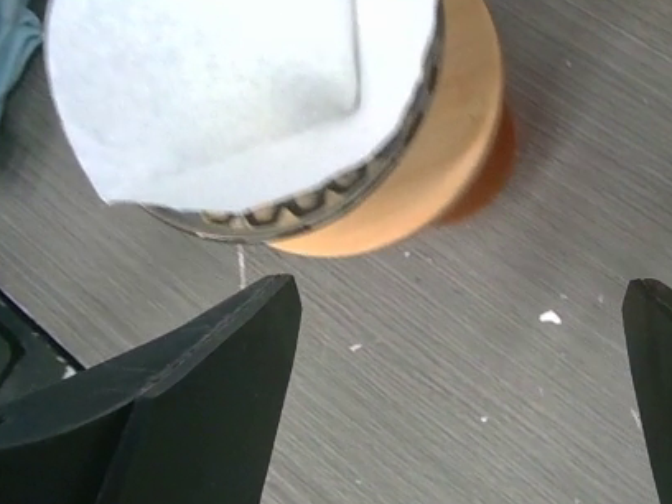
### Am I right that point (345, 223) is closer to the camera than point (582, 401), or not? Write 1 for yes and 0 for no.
1

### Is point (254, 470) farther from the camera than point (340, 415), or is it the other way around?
point (340, 415)

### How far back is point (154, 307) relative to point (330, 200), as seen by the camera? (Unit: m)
approx. 0.26 m

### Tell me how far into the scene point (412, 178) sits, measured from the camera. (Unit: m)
approx. 0.24 m

